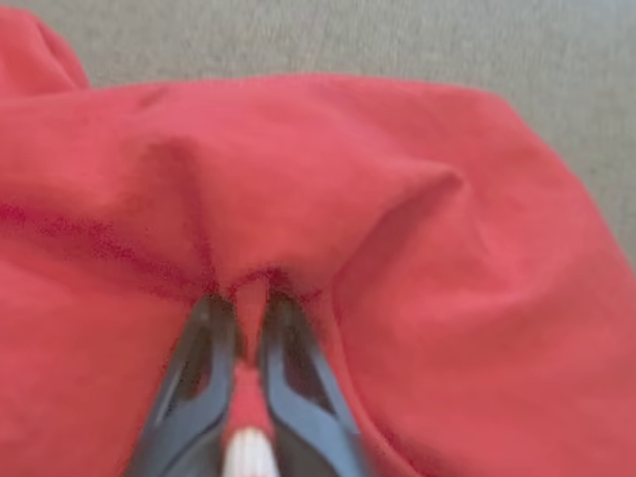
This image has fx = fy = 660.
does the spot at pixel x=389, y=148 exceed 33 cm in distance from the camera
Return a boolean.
False

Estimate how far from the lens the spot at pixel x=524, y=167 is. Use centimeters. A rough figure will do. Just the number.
14

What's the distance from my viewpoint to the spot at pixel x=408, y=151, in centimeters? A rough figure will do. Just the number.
14

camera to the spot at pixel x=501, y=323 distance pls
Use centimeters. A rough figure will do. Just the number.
11

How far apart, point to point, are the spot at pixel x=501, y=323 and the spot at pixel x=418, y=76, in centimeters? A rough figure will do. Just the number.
9

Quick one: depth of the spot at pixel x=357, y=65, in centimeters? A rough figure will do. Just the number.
18

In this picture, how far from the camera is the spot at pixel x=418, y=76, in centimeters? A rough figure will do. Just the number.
18

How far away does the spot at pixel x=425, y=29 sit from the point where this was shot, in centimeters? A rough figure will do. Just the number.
19

